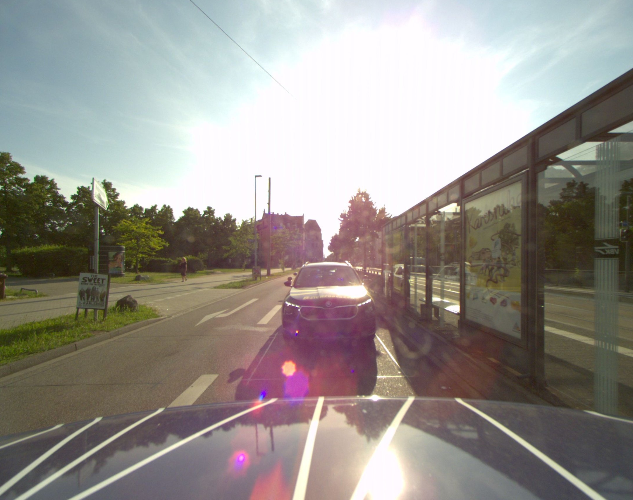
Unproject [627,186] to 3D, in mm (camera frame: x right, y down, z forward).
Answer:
(2143, -436, 1809)

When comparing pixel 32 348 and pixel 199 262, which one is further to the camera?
pixel 199 262

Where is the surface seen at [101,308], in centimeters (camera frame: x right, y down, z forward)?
(-519, 144, 650)

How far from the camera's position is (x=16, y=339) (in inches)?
211

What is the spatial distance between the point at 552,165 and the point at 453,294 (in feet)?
42.3

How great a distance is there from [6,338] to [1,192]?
43.2 m

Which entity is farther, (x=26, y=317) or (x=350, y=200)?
(x=350, y=200)

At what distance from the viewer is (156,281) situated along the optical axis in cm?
1988

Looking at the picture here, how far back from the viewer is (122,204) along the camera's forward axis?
4100 cm

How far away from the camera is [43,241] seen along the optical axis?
3341cm

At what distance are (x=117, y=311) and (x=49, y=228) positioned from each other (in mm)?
39508

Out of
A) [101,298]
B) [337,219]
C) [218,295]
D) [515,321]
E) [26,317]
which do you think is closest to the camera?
[515,321]

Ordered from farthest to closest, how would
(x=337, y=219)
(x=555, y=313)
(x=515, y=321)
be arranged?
(x=337, y=219) > (x=555, y=313) > (x=515, y=321)

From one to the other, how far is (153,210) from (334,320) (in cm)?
5902

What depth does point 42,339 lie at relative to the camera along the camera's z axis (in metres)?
5.59

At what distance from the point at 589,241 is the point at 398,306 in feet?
82.4

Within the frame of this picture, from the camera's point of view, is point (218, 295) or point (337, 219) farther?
point (337, 219)

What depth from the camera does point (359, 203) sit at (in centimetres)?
1672

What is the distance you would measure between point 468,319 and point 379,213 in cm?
1326

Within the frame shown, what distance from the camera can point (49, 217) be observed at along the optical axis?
115 feet

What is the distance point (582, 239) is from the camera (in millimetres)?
22226

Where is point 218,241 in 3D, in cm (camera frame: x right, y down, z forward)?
(-1999, -154, 5520)

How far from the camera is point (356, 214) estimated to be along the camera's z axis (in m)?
16.7
